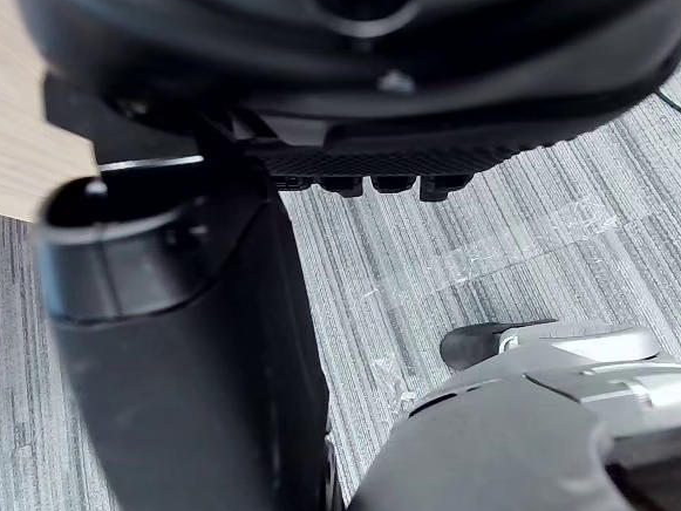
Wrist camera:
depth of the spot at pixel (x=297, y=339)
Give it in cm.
The spot at pixel (x=297, y=339) sits about 6.6 centimetres away.
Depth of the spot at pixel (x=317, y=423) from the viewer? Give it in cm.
Around 7.3 centimetres.
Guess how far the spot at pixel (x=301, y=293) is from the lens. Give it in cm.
The spot at pixel (x=301, y=293) sits about 7.3 centimetres away.
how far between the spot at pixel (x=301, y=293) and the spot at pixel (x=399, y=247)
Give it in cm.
approx 59.8 centimetres
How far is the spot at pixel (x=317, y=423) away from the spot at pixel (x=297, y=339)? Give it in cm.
~2.1 centimetres
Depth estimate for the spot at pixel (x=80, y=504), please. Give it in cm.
75.3 centimetres or so.
